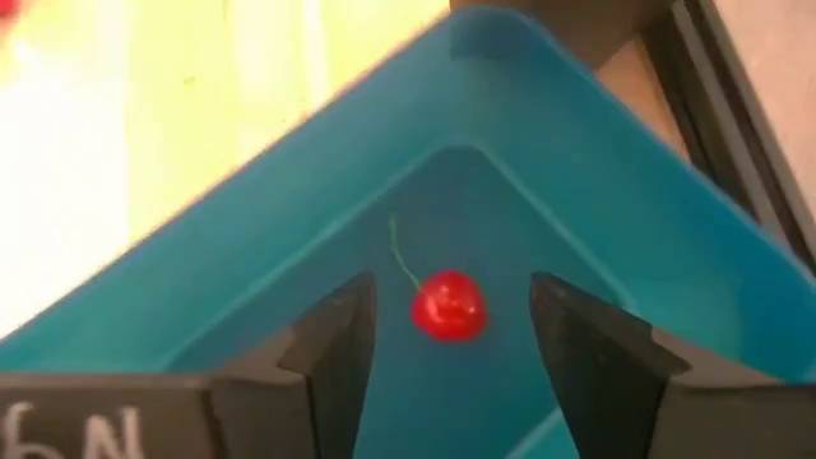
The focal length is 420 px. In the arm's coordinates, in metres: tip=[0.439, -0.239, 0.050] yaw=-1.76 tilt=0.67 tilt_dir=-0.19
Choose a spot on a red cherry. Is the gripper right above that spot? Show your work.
Red cherry: at (445, 306)
Going straight down, the gripper lands at: (433, 319)
Error right in the picture: about 0.004 m
Error up in the picture: about 0.005 m
Picture right, in the arm's axes = (cos(yaw), sin(yaw)) = (cos(-1.76), sin(-1.76)) = (-0.188, -0.982)
Picture up, in the arm's axes = (-sin(yaw), cos(yaw)) = (0.982, -0.188)
Move = error right * picture right + error up * picture up = 0.004 * (-0.188, -0.982) + 0.005 * (0.982, -0.188) = (0.004, -0.005) m
New position = tip + move = (0.439, -0.239) + (0.004, -0.005) = (0.443, -0.244) m
Distance to move = sqrt(0.004^2 + (-0.005)^2) = 0.006 m
Lined up (within 0.02 m)? 0.006 < 0.02, so yes
